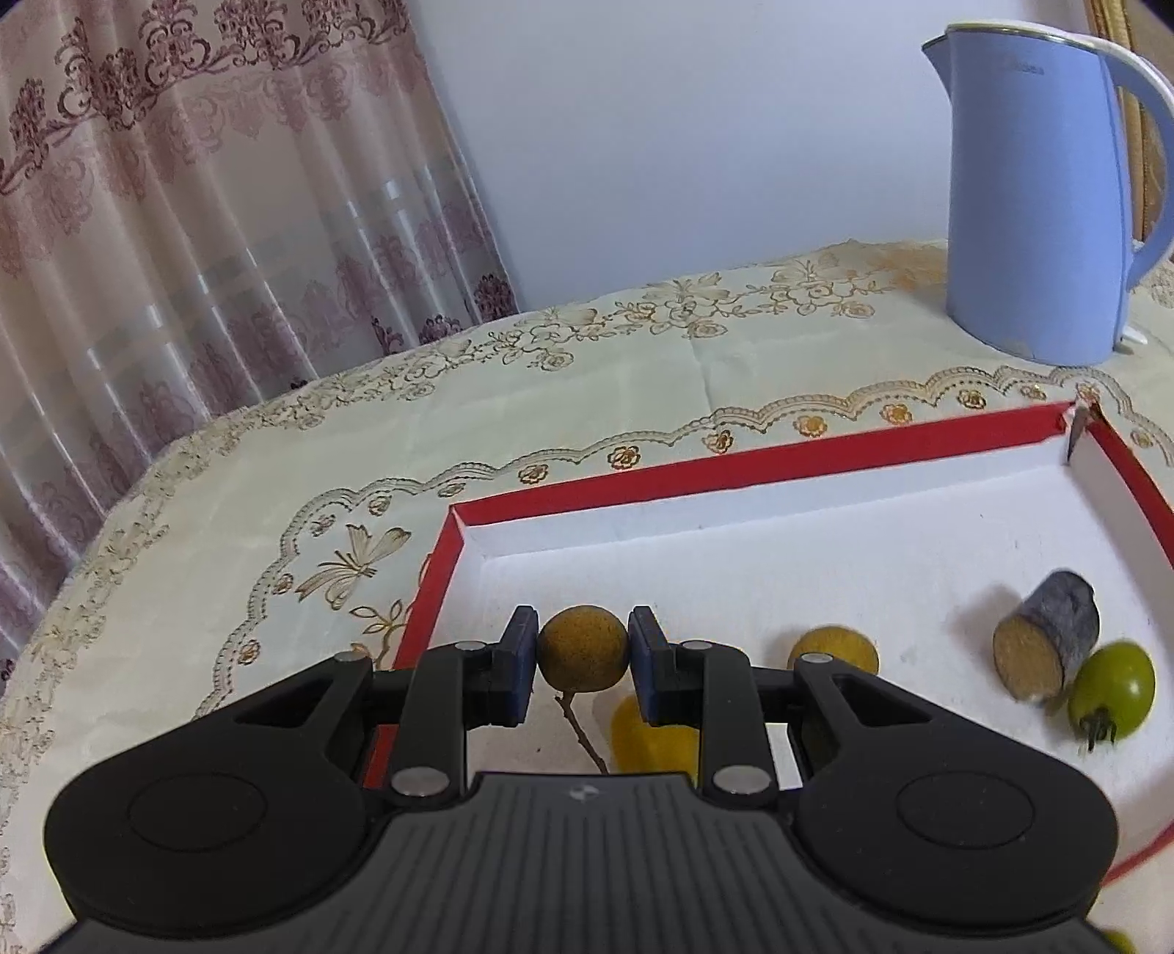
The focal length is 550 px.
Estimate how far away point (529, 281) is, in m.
1.23
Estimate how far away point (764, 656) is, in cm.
18.7
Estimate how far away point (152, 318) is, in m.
0.62
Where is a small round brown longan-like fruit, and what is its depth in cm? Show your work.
Location: (580, 641)
Edge pixels: (582, 605), (582, 691)
Size in the image = 691 - 605 = 86 px
Actual size ~ 2.1 cm
Distance = focal length * actual size / size in the image = 550 * 2.1 / 86 = 13.4 cm
